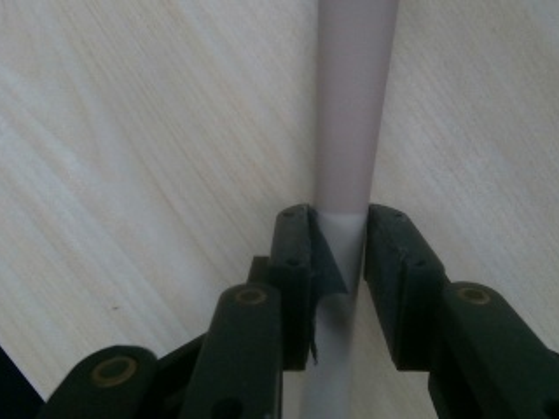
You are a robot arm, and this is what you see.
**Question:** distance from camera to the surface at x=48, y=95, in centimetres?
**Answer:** roughly 12.1 cm

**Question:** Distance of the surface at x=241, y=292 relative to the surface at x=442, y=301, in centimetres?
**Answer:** roughly 3.7 cm

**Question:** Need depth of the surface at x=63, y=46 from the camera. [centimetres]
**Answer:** roughly 11.8 cm

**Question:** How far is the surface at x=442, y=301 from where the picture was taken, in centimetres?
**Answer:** roughly 6.7 cm

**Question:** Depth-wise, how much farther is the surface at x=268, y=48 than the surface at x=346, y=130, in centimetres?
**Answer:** roughly 3.2 cm

